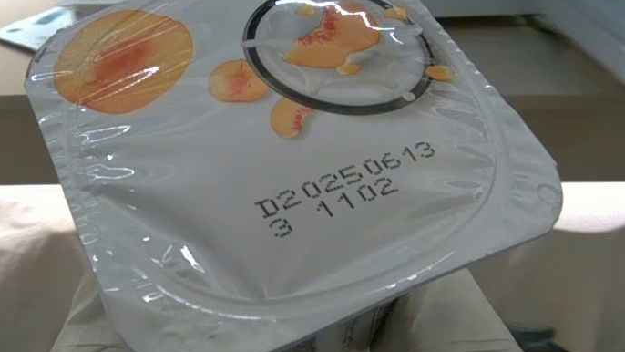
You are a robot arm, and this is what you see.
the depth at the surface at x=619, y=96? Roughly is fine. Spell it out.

fifty-eight centimetres

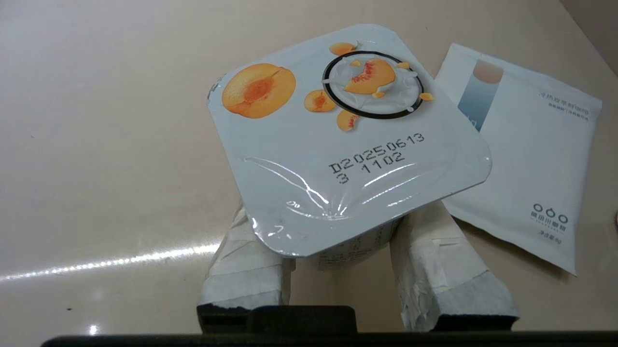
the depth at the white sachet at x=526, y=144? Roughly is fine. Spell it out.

eighteen centimetres

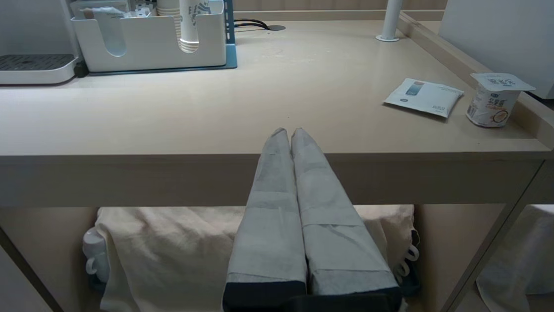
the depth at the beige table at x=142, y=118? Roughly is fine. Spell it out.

forty-eight centimetres

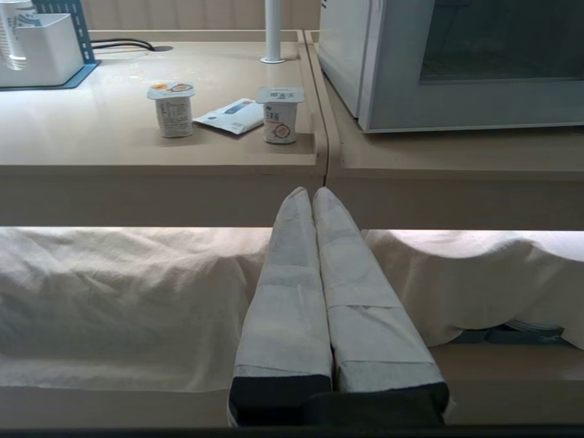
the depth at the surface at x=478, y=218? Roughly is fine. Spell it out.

fifty-five centimetres

